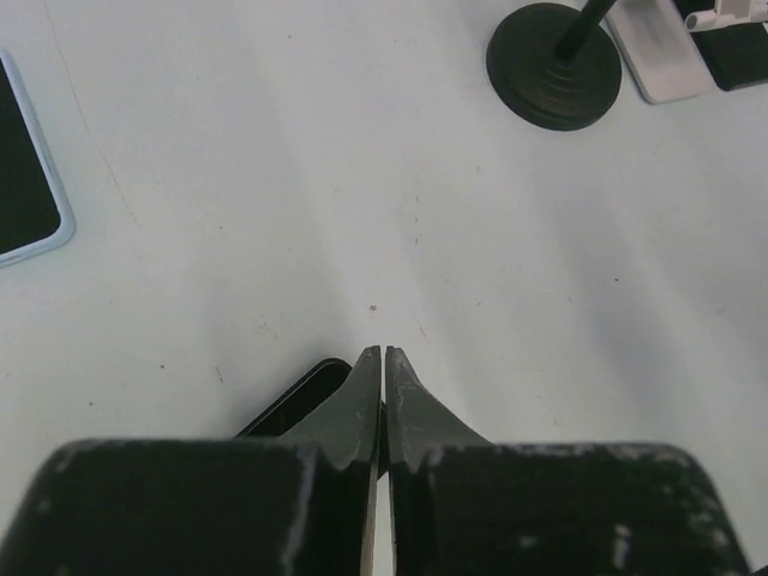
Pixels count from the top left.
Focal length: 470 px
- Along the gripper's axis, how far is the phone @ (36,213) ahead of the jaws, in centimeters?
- 13.5 centimeters
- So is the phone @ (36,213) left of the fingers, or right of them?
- Left
